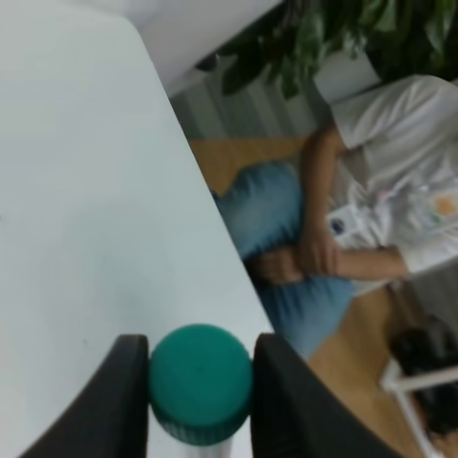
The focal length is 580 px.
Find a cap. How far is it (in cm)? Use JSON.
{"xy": [201, 383], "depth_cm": 10.9}
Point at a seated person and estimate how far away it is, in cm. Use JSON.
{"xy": [381, 192], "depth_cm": 122.0}
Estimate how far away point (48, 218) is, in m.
0.462
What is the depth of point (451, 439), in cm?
243.7
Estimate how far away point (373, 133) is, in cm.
122.8
